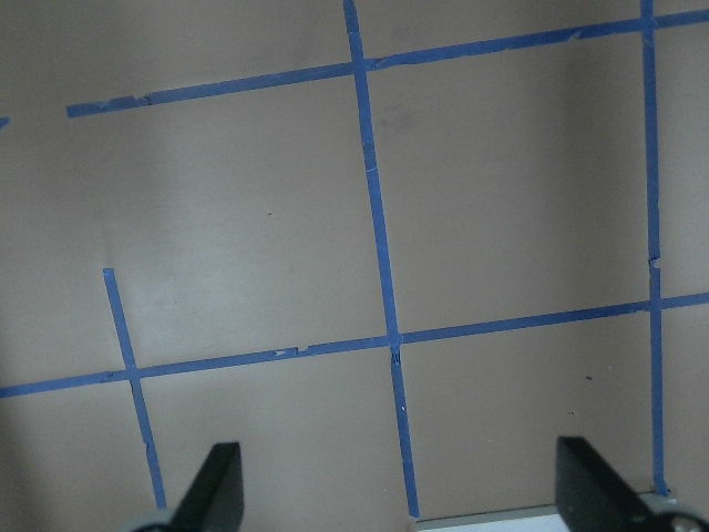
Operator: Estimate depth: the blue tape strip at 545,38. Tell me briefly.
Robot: It's roughly 421 mm from the lens.
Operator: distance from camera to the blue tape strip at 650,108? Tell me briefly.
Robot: Somewhere near 431 mm.
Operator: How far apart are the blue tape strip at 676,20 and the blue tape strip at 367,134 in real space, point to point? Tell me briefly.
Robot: 268 mm
